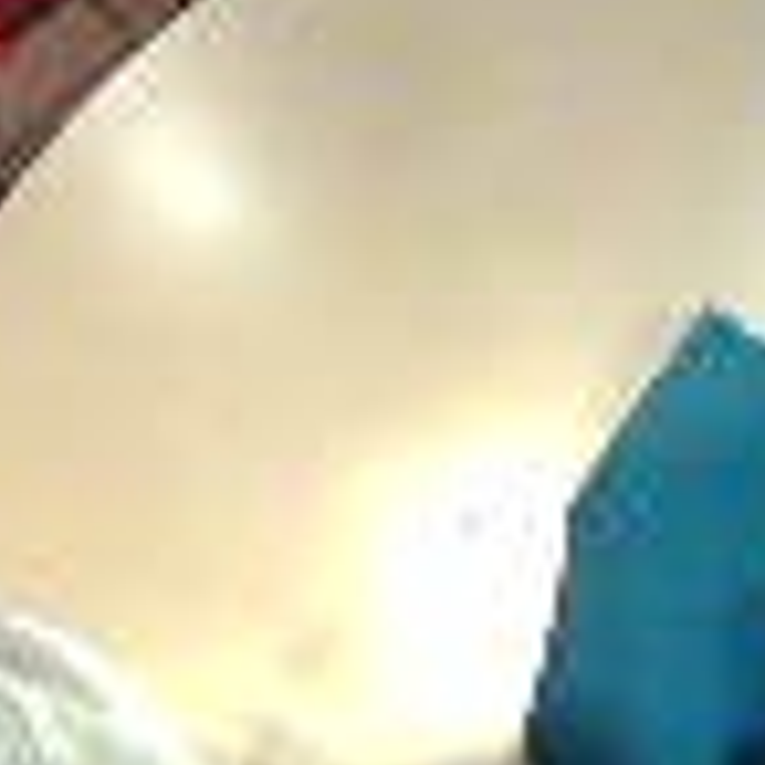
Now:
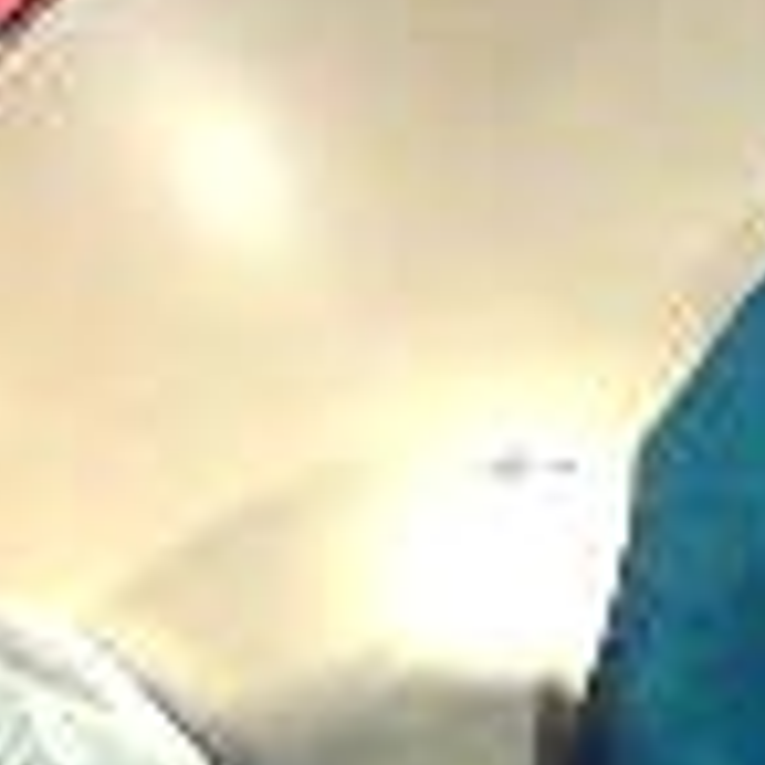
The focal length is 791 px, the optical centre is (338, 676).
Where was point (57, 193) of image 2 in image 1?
[98, 292]
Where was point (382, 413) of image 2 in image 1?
[383, 480]
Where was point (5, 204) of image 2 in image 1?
[51, 299]
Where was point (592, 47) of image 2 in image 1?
[535, 156]
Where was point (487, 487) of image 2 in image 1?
[449, 541]
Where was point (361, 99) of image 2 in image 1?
[349, 210]
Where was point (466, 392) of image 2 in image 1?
[446, 462]
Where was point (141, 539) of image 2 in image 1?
[202, 583]
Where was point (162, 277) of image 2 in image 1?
[199, 369]
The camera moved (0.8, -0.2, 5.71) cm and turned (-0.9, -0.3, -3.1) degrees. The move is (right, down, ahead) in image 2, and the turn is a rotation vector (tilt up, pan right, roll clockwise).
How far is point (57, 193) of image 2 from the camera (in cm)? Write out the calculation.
In image 1: (98, 292)
Lens distortion: too large to triangulate
Depth by eye ≈ 22.7 cm
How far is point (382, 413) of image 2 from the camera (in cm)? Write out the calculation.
In image 1: (383, 480)
Lens distortion: small
Corrected for the turn = (383, 480) rotated by (0.9, 0.3, 3.1) degrees = (398, 470)
Shift in y = 470 − 413 = 57 px
Pixels from centre = 470 − 676 = -206 px
Depth = (focal length × move down − pixels from centre × move ahead) / shift = (791 × (-0.2) − (-206) × 5.71) / 57 = (-158.2 − (-1176.26)) / 57 = 1018.06 / 57 = 17.9 cm
